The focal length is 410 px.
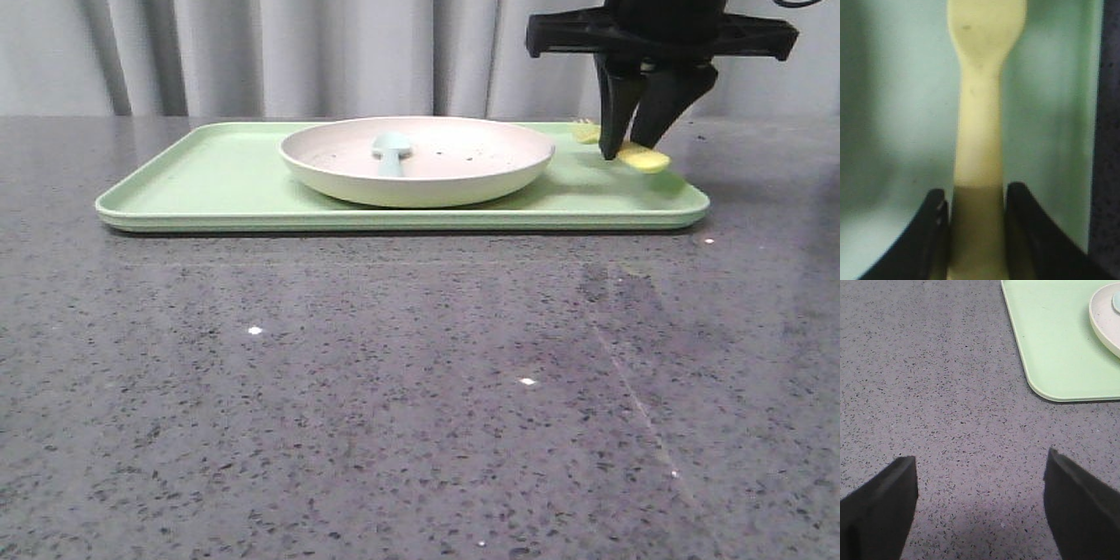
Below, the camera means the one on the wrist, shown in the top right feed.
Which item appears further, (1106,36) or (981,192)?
(1106,36)

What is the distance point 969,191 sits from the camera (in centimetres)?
10.9

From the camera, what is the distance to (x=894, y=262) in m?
0.079

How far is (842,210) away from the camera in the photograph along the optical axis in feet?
0.492

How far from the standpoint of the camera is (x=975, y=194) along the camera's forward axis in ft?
0.357

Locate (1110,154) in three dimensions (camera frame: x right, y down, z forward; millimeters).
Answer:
(48, 5, 151)

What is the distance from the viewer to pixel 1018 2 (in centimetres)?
11.5

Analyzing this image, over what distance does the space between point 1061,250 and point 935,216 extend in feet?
0.099

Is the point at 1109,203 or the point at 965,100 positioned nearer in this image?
the point at 965,100

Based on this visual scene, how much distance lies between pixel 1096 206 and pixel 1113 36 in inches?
2.45

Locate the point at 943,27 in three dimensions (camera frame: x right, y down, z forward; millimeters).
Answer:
(-13, -40, 143)

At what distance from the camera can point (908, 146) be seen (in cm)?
14.7

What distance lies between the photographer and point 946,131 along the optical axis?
0.480 ft

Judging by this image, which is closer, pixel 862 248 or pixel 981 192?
pixel 981 192

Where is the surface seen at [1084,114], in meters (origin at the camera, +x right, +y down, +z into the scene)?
(0.036, -0.009, 0.139)

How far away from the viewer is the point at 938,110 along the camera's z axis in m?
0.146

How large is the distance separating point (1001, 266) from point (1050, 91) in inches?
2.58

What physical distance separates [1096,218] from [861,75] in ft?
0.328

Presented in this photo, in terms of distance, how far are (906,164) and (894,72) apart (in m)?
0.034

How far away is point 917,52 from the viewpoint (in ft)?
0.473
